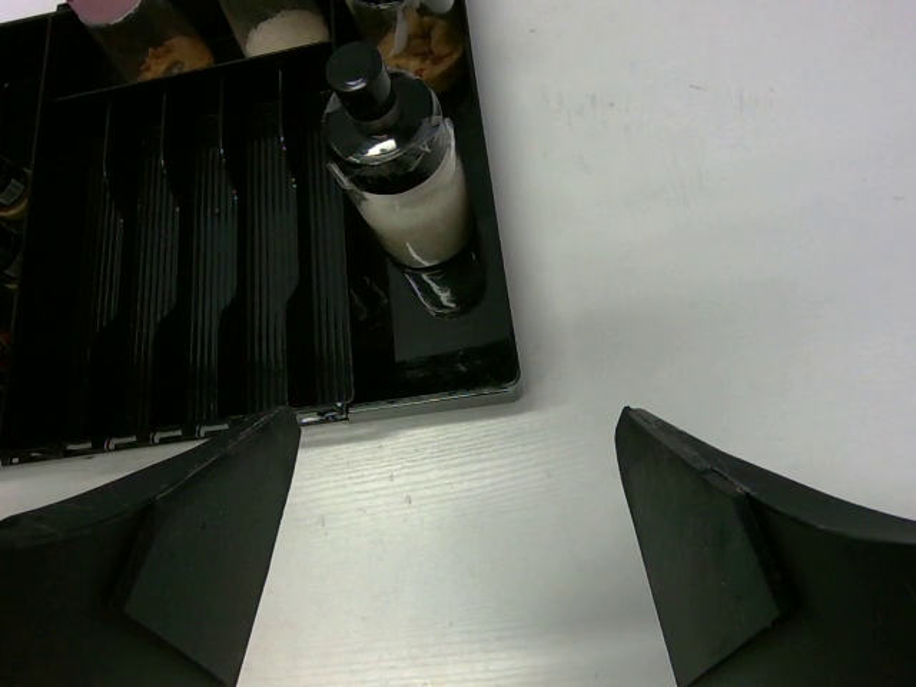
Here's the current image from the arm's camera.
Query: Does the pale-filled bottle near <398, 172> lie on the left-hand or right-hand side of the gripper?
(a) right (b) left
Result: b
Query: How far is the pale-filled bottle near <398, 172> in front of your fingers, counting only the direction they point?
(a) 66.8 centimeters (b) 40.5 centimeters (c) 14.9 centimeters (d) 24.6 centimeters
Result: c
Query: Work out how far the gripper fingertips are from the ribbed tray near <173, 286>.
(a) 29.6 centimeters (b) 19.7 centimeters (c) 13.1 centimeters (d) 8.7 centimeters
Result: a
